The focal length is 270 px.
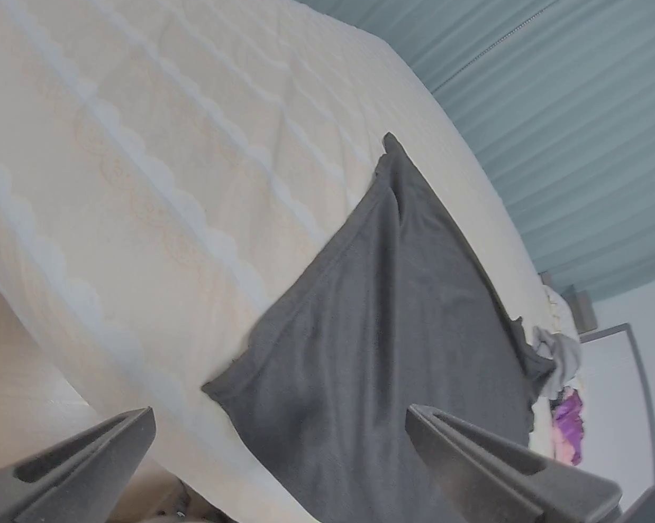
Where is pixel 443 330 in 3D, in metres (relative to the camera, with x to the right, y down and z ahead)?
(0.125, 0.072, 0.280)

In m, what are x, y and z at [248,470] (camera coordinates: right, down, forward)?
(-0.037, 0.107, 0.112)

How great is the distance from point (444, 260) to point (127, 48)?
15.79 inches

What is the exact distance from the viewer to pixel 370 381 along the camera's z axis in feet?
0.590

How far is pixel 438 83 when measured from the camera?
1.309 meters

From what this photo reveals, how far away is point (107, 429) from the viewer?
0.057m

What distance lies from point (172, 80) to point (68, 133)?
0.097 m

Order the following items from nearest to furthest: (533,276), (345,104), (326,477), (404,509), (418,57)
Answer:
(326,477) < (404,509) < (345,104) < (533,276) < (418,57)

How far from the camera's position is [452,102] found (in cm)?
133.9

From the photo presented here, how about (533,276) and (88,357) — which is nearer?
(88,357)

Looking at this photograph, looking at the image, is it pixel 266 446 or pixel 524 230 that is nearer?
pixel 266 446

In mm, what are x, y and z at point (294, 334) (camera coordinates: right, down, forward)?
(-18, 43, 156)

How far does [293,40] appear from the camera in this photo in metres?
0.358

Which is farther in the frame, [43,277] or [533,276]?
[533,276]

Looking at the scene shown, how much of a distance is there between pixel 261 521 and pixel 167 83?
0.311 metres

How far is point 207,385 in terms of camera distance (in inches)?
4.51

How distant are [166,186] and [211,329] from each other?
87mm

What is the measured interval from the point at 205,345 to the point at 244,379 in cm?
2.6

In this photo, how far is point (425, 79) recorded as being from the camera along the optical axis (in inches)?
52.13

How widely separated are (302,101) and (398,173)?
0.473 ft

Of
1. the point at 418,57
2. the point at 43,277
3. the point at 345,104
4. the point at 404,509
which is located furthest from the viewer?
the point at 418,57

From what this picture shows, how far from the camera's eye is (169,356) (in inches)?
4.36

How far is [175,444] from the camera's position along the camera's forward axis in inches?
4.13
